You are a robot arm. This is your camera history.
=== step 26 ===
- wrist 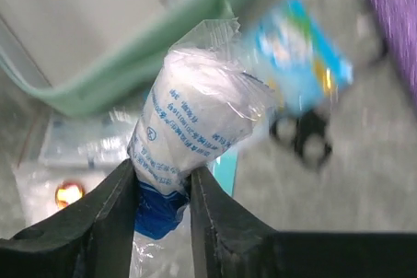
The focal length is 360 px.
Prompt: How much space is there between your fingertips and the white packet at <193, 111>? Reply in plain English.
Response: 42mm from the fingertips.

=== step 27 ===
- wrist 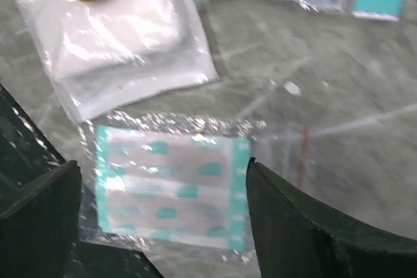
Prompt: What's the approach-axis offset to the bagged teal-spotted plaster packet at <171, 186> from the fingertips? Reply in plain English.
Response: It's 24mm.

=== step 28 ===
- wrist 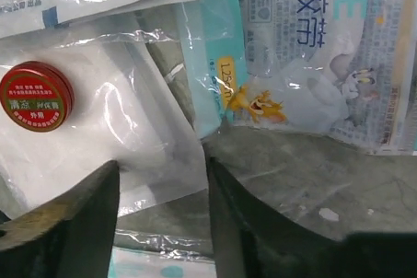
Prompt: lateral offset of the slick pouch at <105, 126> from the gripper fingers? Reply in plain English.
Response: Around 22mm to the left.

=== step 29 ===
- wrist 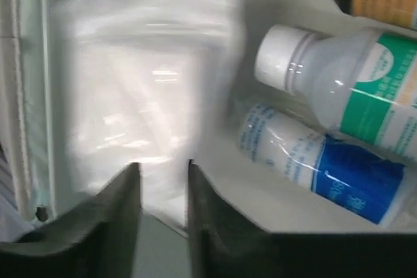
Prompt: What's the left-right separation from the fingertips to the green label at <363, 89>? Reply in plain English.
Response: From here, 74mm to the right.

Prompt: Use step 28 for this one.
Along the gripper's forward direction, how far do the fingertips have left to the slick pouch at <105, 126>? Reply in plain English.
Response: The slick pouch at <105, 126> is 8mm ahead.

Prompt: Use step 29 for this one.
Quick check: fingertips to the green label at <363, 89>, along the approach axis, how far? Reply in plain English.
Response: Approximately 14mm.

